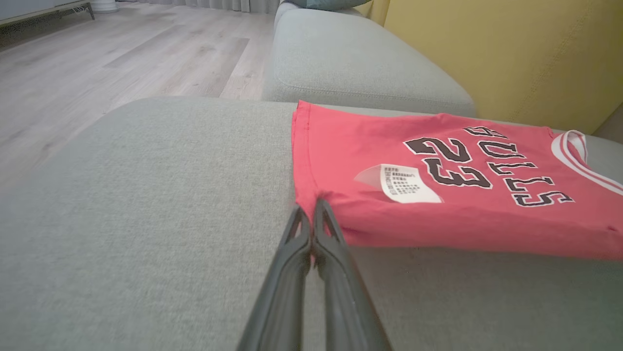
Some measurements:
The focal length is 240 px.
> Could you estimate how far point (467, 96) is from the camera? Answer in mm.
630
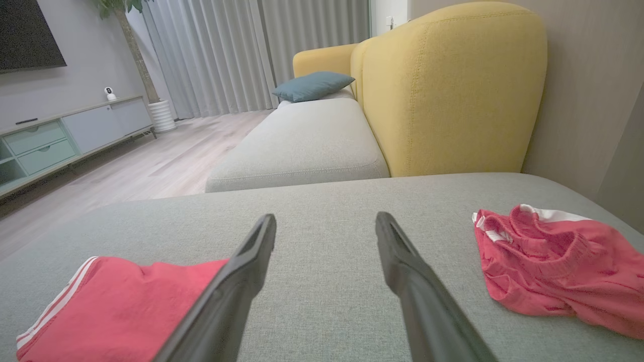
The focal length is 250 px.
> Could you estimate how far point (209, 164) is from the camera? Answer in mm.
1869
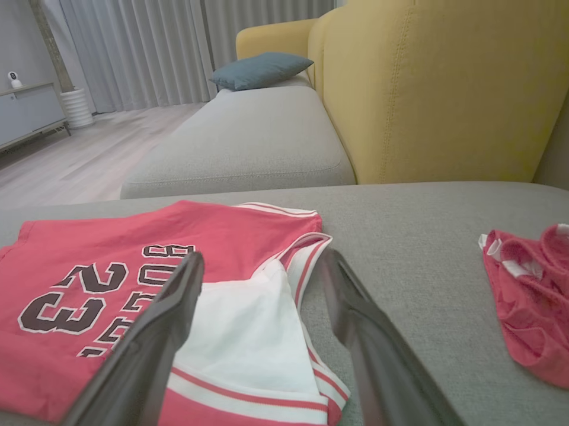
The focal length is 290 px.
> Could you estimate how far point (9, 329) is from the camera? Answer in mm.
235
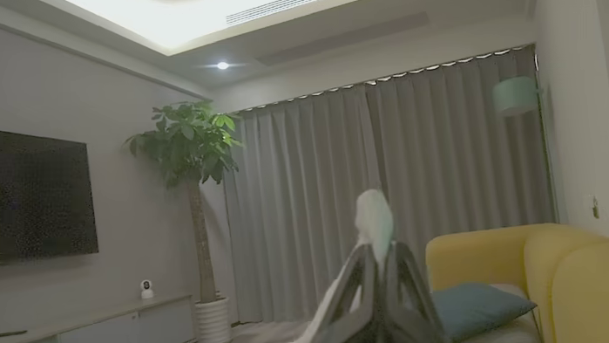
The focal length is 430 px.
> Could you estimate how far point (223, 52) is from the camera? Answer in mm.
3882
